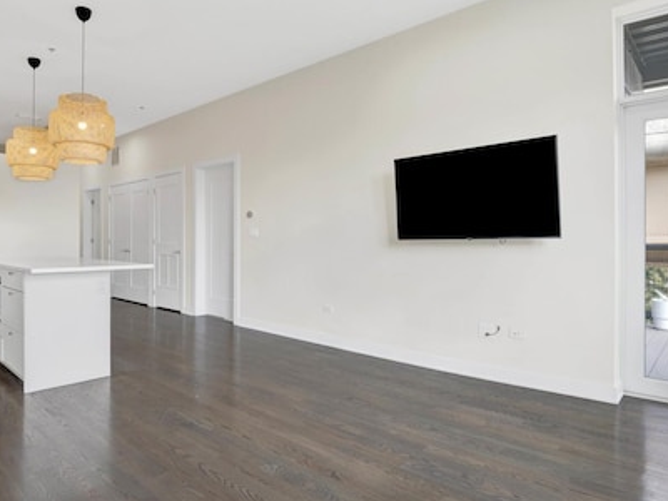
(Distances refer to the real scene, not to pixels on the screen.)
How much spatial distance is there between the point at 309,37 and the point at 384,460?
368cm

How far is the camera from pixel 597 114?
347 cm

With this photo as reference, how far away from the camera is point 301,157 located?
17.1 feet

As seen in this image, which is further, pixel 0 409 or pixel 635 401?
pixel 635 401

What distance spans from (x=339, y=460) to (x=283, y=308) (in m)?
3.07

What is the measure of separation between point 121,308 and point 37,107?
10.8 ft

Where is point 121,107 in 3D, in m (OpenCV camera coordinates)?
(-3.12, -2.09, 6.31)

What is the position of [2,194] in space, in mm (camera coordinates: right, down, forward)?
(-4600, -774, 5834)

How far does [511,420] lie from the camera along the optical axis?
124 inches

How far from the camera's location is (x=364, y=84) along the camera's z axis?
462 centimetres

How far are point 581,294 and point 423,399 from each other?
1360mm

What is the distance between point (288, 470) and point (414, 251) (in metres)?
2.49

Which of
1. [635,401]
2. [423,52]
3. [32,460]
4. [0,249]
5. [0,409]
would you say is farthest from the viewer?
[0,249]

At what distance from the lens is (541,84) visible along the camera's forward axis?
144 inches

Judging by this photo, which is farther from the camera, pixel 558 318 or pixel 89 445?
pixel 558 318

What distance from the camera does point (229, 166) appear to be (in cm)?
620

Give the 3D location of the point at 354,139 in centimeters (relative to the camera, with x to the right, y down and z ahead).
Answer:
(18, -114, 472)

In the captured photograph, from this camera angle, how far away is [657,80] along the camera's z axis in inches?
138

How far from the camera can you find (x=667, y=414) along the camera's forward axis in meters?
3.33

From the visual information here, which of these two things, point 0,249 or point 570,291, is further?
point 0,249

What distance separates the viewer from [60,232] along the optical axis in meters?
6.39

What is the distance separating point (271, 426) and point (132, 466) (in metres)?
0.86

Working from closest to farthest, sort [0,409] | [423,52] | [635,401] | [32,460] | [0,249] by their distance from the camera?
[32,460] < [0,409] < [635,401] < [423,52] < [0,249]
